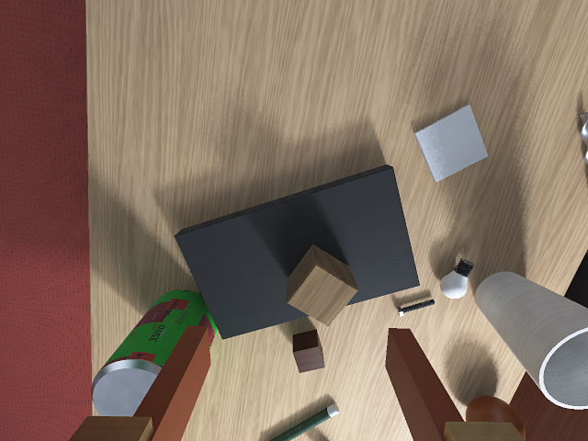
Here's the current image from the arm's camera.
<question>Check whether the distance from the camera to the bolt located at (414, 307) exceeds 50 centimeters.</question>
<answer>No</answer>
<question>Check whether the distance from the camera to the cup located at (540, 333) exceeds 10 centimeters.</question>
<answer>Yes</answer>
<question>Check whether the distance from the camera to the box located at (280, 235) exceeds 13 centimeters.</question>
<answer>Yes</answer>
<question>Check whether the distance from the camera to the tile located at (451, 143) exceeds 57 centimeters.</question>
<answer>No</answer>
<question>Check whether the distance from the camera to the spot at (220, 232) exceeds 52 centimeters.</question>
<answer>No</answer>
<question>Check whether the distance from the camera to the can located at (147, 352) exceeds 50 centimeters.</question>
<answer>No</answer>
